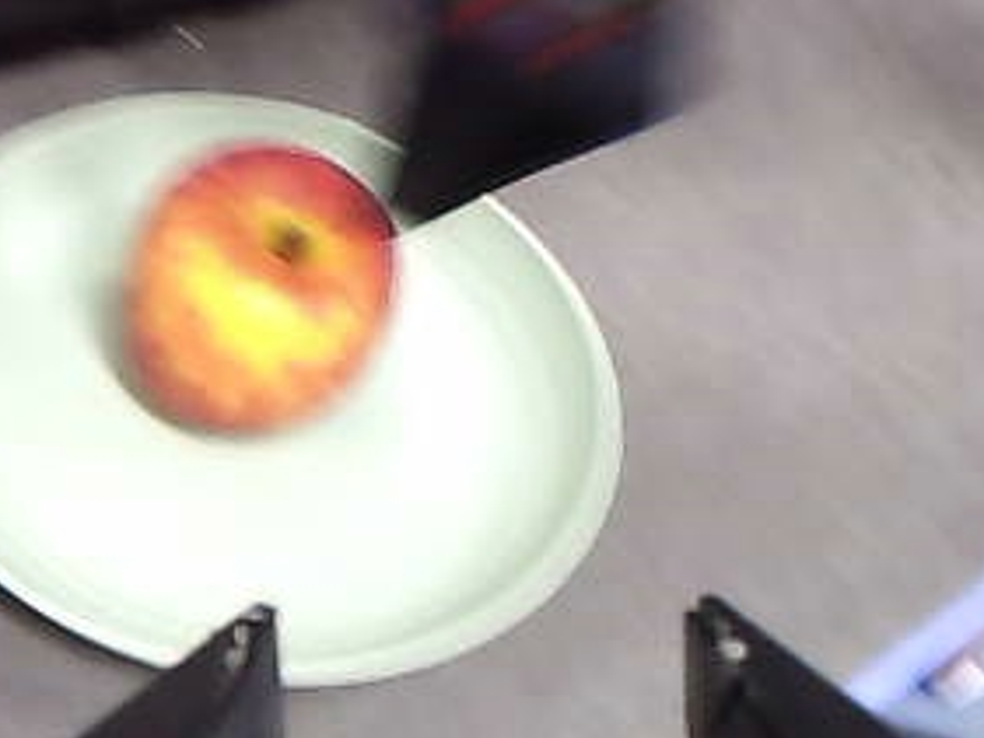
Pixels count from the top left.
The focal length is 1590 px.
check: width of the apple at [260, 288] < 10 cm?
A: Yes B: No
-> A
Quick one: depth of the cream-white plate at [407, 522]?
A: 24.5 cm B: 43.4 cm
-> B
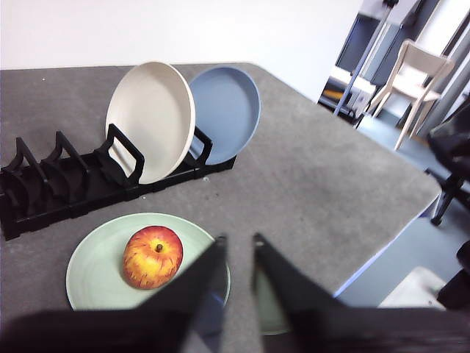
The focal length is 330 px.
Quick one: depth of the green plate at [97, 286]?
A: 25.7 cm B: 16.1 cm C: 40.9 cm D: 10.1 cm
-> C
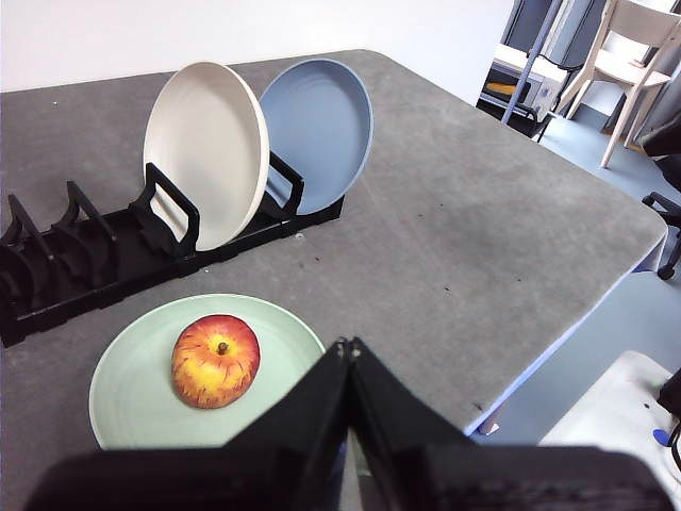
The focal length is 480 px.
Quick one: depth of the plate at [206, 128]?
A: 116.4 cm B: 54.4 cm
-> B
